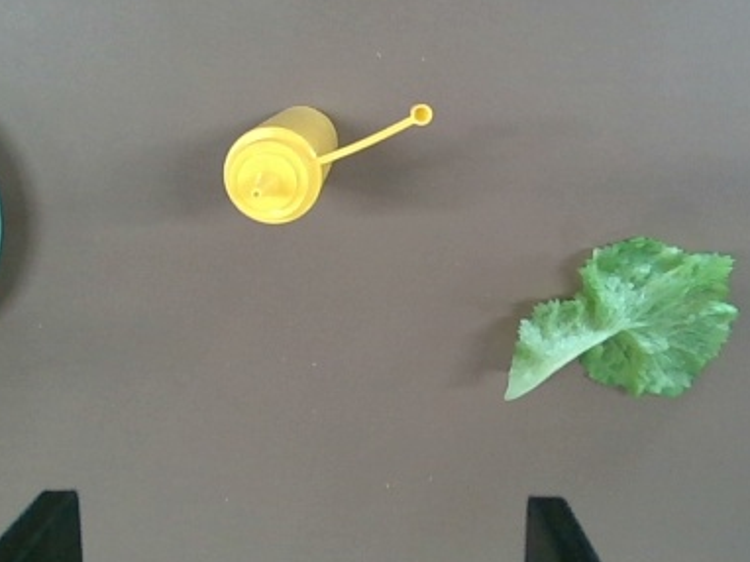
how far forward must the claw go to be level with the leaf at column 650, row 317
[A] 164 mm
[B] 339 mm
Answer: [B]
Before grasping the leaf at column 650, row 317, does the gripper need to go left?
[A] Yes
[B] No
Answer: [B]
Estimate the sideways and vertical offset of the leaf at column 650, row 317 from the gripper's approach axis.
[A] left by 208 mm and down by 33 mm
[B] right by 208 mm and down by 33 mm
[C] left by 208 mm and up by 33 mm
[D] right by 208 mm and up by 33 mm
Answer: [B]
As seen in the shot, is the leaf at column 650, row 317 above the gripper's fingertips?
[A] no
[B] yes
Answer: [B]
